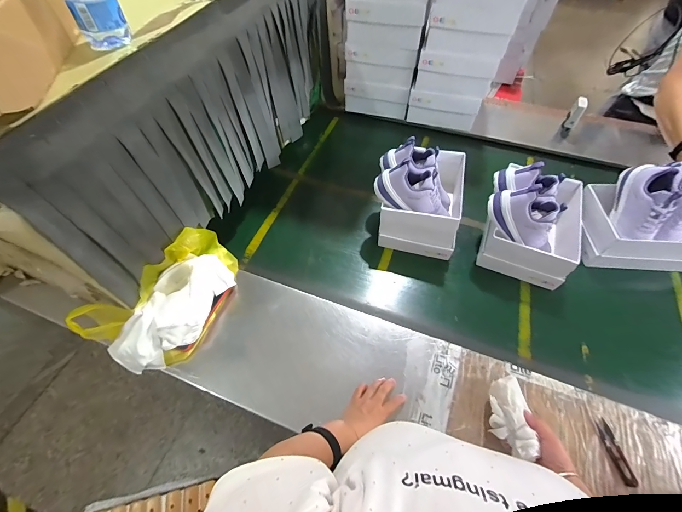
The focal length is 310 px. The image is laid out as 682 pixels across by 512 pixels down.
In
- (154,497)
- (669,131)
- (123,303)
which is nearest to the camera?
(123,303)

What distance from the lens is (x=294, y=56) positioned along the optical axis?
92.6 cm

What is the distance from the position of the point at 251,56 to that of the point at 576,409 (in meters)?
1.015

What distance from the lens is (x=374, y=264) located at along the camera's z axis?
822mm

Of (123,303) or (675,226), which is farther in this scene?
(675,226)

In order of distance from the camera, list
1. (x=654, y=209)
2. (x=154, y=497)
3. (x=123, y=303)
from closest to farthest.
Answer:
1. (x=123, y=303)
2. (x=154, y=497)
3. (x=654, y=209)

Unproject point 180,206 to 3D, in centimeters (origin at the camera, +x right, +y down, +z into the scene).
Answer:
(-33.4, -10.2, 65.3)

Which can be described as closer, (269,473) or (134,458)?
(269,473)

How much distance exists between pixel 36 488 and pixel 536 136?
7.477 ft

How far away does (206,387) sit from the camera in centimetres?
62.6

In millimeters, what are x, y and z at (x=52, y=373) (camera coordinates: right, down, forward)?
(-1261, 511, 1368)

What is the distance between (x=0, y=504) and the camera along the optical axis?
110.8cm

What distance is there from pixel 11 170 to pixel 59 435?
4.500 feet

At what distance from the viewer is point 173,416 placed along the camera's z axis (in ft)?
4.160

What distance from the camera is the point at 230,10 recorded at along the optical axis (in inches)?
24.78

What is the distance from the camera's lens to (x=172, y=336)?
2.066 feet

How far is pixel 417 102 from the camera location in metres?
1.092

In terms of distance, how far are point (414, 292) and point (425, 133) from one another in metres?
0.697

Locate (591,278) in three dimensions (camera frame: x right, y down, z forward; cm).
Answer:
(65.0, 5.7, 81.0)

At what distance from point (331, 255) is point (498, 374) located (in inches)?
18.86

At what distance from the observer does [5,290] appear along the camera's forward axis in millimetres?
772

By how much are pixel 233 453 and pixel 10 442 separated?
0.869 metres
